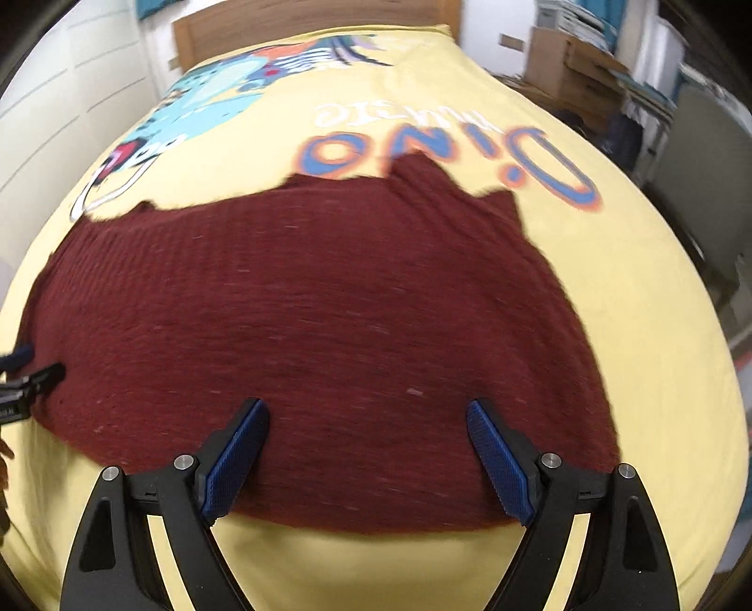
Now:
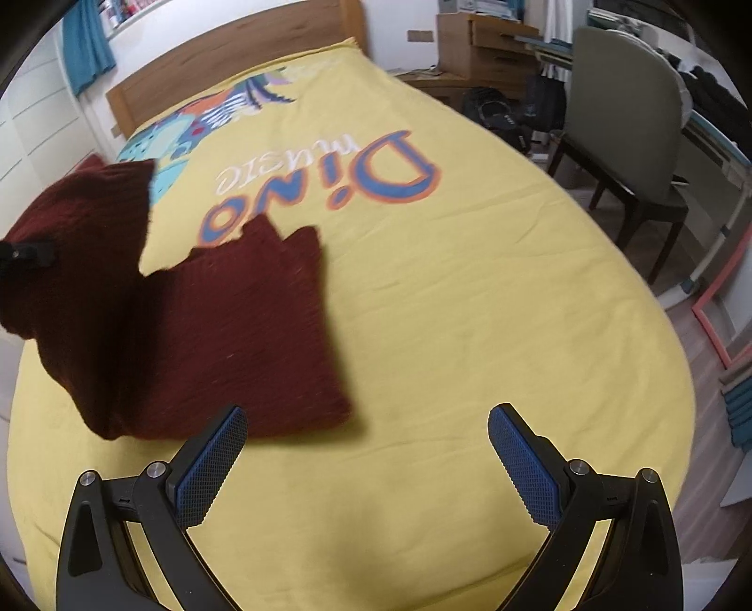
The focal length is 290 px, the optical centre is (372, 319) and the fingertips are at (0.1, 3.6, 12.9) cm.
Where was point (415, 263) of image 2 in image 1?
[617, 292]
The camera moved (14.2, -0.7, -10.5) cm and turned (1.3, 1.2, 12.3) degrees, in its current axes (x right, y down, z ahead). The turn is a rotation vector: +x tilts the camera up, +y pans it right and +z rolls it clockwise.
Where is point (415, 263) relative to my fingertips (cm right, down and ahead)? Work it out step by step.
In image 1: (617, 292)
Lens distortion: too large to triangulate
Depth ~ 27.9 cm
Right of the camera ~ 4.3 cm
Down from the camera ~ -5.4 cm
Offset = (right, down, depth) - fingertips = (4.3, -5.4, 27.9) - (0.1, 3.6, 12.9) = (4.2, -9.0, 15.0) cm
Would closing now pinch that exact spot? no
